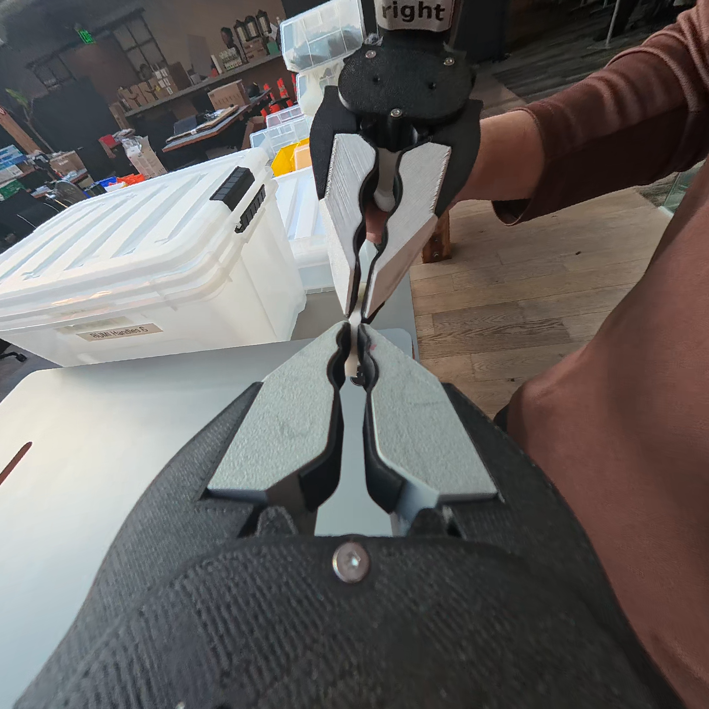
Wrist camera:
[request] Estimate depth: the spot at pixel 381,414. Reply in plain English.
[reply] From the lens, the spot at pixel 381,414 is about 84 mm away.
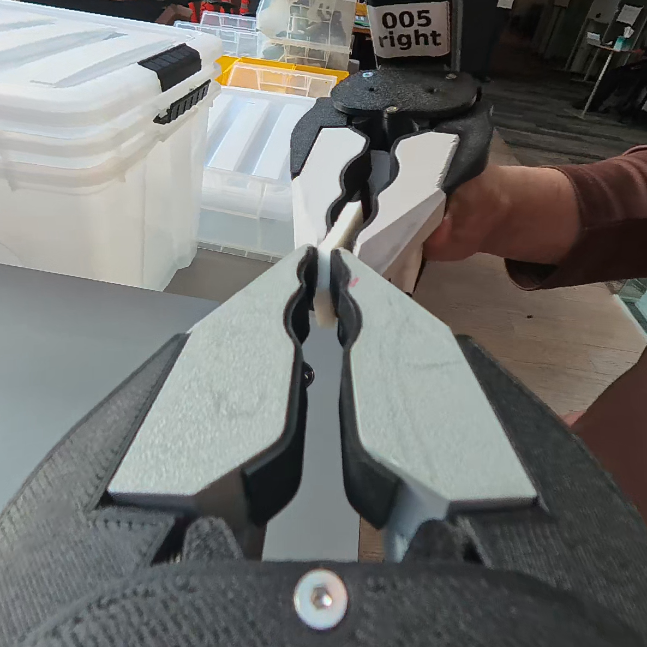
[request] Estimate depth: the spot at pixel 448,401. Reply in plain English.
[reply] From the lens, the spot at pixel 448,401 is about 81 mm away.
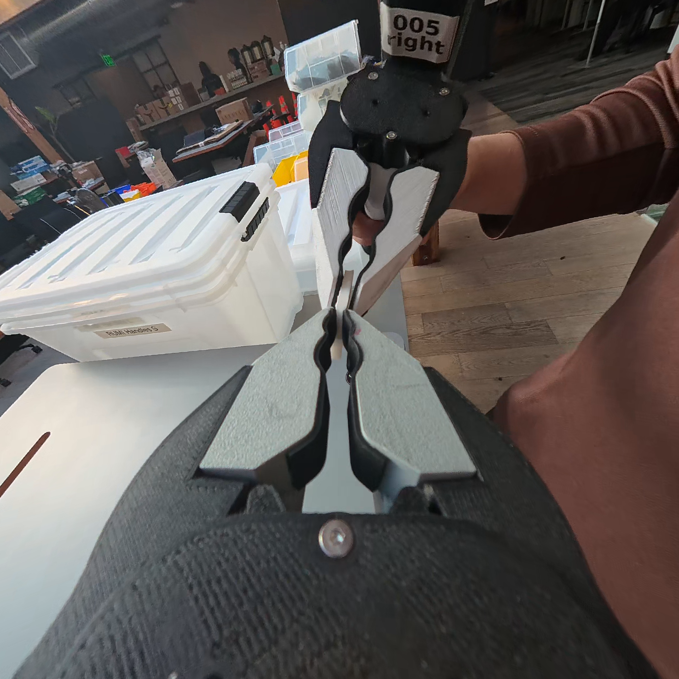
[request] Estimate depth: the spot at pixel 524,268. Reply in plain English.
[reply] From the lens, the spot at pixel 524,268 is about 1736 mm away.
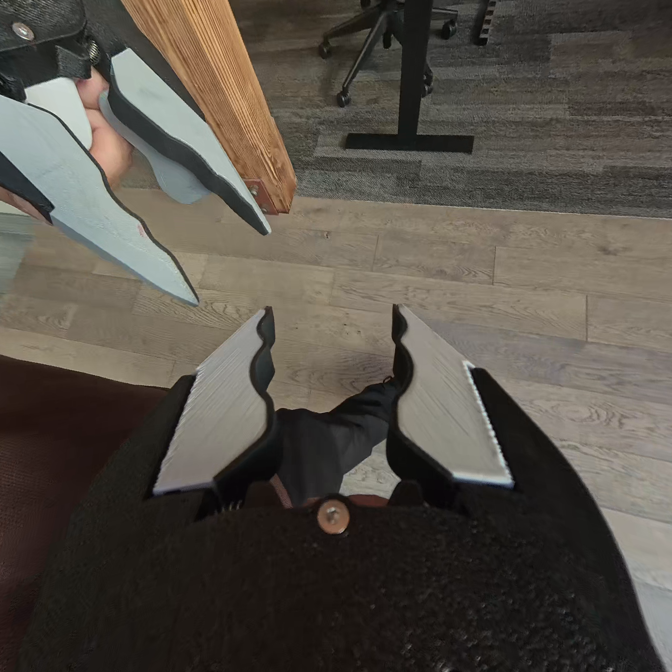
[request] Estimate depth: the spot at pixel 226,145. Reply in plain English.
[reply] From the lens, the spot at pixel 226,145 is about 969 mm away.
